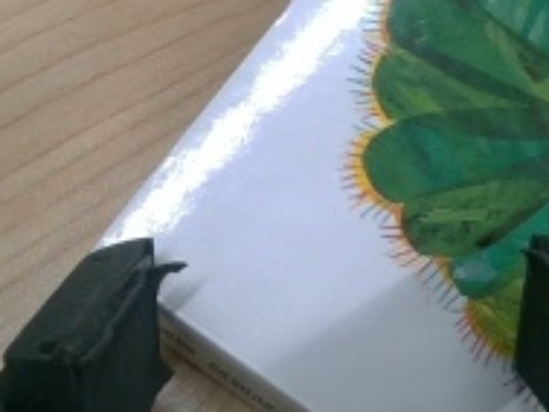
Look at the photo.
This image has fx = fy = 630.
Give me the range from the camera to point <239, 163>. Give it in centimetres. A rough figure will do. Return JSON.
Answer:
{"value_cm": 10}
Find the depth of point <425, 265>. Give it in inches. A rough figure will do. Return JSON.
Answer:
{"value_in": 4}
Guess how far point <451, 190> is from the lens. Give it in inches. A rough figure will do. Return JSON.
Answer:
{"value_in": 4}
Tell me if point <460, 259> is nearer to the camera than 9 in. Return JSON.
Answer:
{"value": true}
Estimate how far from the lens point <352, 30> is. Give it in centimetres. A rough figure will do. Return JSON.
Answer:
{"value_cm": 11}
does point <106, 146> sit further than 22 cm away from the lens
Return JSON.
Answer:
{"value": false}
